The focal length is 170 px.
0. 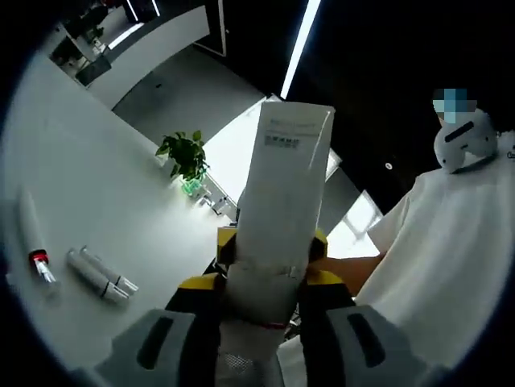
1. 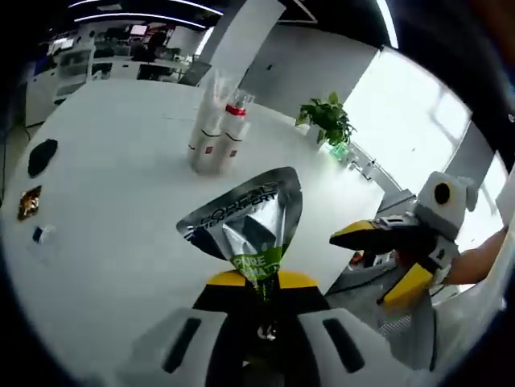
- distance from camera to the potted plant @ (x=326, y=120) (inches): 36.4
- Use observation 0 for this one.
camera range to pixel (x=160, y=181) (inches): 33.2
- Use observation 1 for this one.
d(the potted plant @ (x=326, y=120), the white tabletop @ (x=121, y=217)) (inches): 42.2
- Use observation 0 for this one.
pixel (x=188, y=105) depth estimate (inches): 96.3
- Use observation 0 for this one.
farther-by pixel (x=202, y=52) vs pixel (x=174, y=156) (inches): 60.6
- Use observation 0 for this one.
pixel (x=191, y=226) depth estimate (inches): 30.4
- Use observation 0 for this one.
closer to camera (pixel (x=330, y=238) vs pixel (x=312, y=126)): pixel (x=312, y=126)
